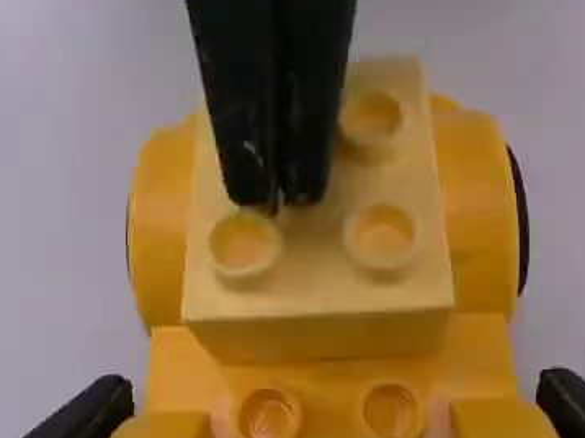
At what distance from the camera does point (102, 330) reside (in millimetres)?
118

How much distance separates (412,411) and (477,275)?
2.0 cm

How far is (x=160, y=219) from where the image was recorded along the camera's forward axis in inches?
3.56

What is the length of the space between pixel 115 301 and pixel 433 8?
0.097 meters

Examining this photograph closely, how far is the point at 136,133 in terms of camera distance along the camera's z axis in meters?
0.140

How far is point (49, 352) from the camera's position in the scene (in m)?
0.117

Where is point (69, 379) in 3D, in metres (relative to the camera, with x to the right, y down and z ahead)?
(-0.038, 0.027, 0.114)

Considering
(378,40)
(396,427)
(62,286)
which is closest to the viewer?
(396,427)

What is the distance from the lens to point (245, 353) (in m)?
0.085

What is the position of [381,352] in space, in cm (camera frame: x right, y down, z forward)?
(1.2, 1.7, 8.5)

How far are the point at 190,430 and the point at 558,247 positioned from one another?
0.241 ft

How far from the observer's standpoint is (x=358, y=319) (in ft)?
0.249

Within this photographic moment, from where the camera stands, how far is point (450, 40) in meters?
0.144

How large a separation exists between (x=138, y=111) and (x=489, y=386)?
95 mm

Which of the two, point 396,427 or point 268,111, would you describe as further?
point 396,427

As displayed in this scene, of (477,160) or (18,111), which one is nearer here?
(477,160)

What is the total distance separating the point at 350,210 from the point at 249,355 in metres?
0.023

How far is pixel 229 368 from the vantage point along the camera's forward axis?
0.291 ft

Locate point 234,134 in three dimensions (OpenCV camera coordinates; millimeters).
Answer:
(-6, -8, 64)

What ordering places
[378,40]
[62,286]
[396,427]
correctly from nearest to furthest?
[396,427] → [62,286] → [378,40]

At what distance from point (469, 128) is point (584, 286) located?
0.040 m

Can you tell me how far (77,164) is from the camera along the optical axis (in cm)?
13.7

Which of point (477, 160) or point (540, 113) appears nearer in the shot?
point (477, 160)
